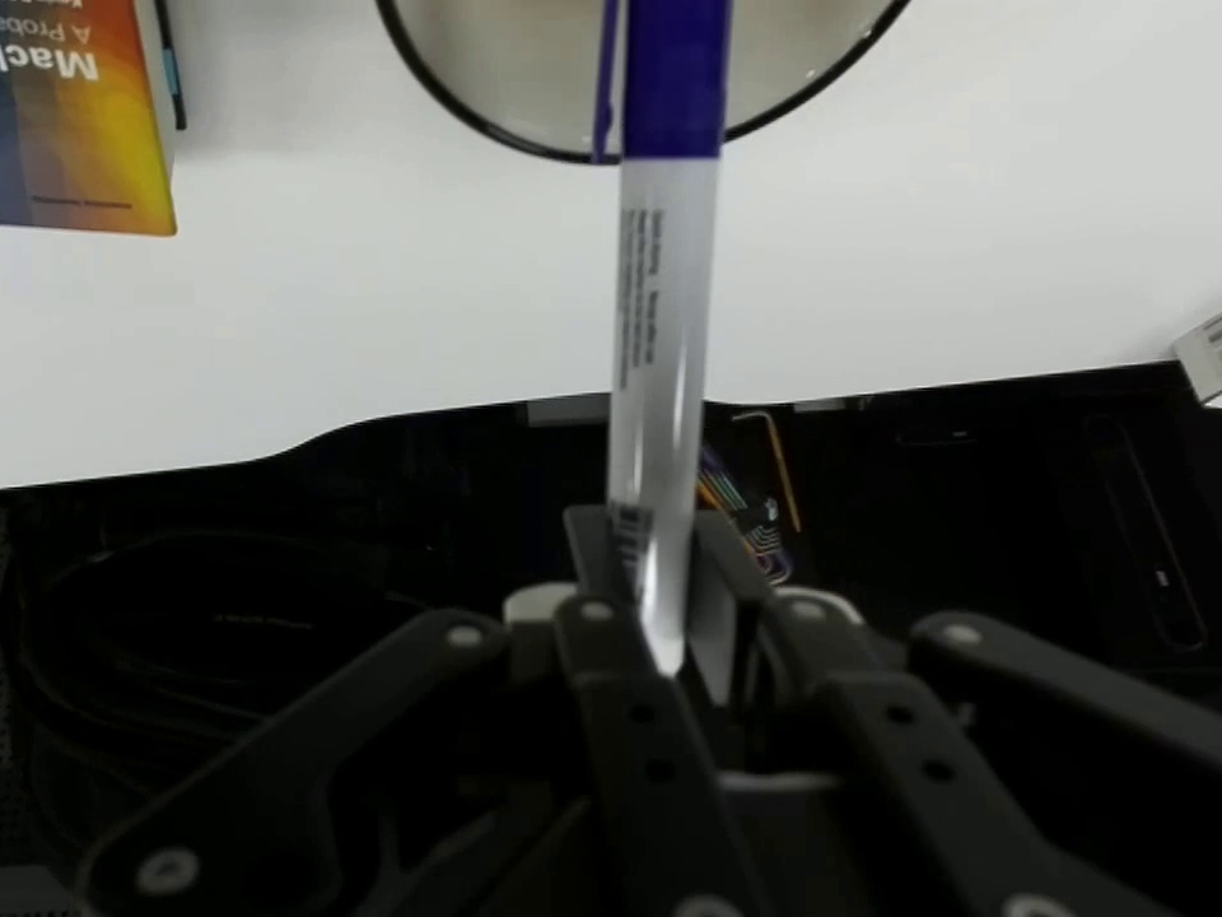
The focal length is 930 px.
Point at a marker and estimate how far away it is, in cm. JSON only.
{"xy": [675, 99], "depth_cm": 13.2}
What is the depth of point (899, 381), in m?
0.453
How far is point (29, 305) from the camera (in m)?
0.367
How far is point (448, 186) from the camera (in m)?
0.320
